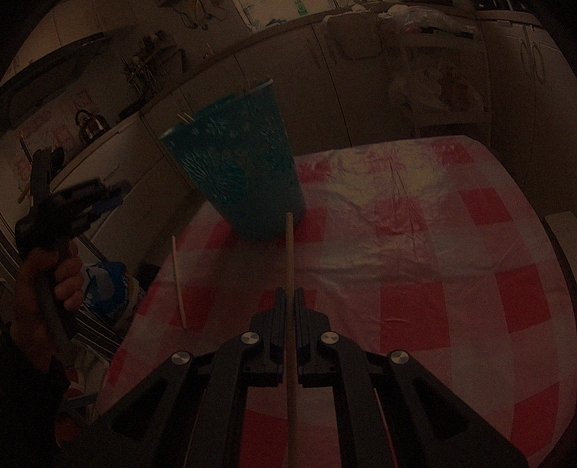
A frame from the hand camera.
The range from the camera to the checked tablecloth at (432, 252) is 17.0 cm.
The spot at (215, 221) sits 32.6 cm from the camera.
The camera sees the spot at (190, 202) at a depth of 144.5 cm.
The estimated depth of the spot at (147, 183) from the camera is 110.2 cm.
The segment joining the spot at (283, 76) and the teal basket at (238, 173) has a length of 87.7 cm.
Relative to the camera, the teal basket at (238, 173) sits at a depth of 18.7 cm.
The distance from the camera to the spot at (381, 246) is 19.7 cm.
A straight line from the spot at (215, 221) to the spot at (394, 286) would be 26.5 cm long.
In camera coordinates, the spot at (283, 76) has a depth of 76.8 cm.
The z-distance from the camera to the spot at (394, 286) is 16.6 cm.
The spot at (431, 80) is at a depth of 45.4 cm.
